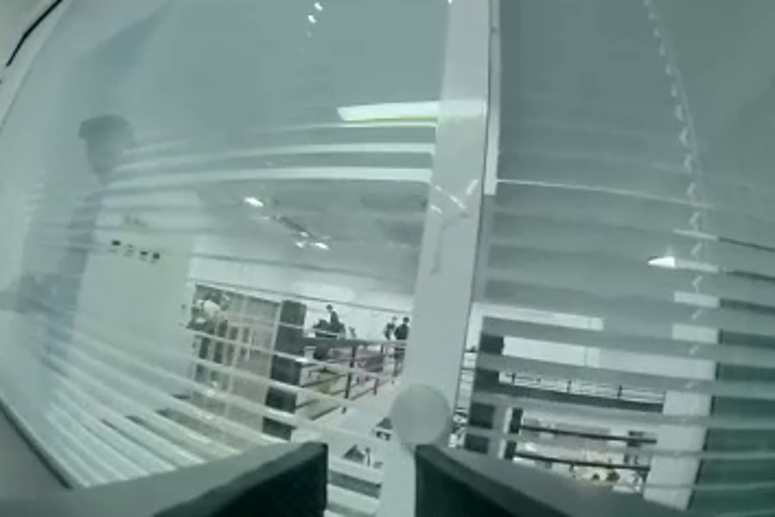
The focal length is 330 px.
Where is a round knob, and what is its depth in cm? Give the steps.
Position in the image: (419, 417)
Endpoints: (393, 425), (449, 406)
Size in the image = sqrt((449 - 393)^2 + (425 - 406)^2) = 59 px
Physical size: about 3.2 cm
Distance = focal length * physical size / size in the image = 330 * 3.2 / 59 = 17.9 cm
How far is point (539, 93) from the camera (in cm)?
19.1
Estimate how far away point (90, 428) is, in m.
0.293
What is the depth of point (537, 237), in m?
0.177
